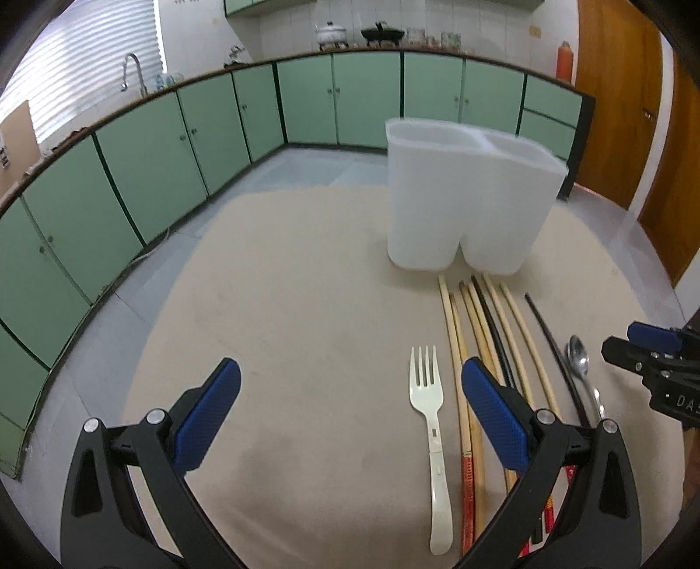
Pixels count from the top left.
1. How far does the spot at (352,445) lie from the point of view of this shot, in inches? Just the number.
5.7
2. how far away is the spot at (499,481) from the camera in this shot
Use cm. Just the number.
11.7
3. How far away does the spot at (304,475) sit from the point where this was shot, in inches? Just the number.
5.2
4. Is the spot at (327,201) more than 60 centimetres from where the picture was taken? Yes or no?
No
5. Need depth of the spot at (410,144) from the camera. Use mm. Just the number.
159
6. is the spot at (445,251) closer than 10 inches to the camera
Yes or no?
Yes
